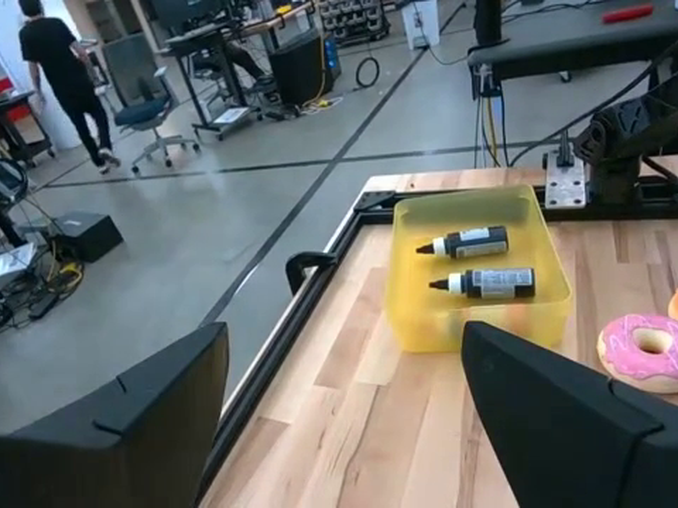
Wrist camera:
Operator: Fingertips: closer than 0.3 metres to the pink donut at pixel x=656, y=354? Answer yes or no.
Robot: no
